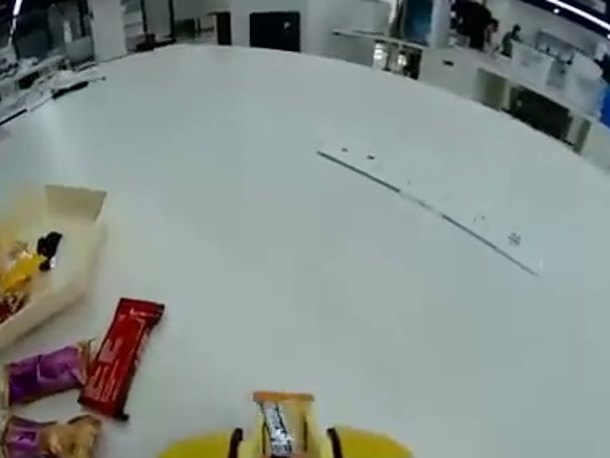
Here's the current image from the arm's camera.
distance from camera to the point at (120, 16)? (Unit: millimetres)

~4531 millimetres

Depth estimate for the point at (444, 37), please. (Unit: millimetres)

~1944 millimetres

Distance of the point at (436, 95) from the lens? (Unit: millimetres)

~755 millimetres

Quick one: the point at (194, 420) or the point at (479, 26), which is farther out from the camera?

the point at (479, 26)

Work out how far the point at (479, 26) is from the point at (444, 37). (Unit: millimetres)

~2053 millimetres

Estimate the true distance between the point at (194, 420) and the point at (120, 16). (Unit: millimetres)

~6771 millimetres

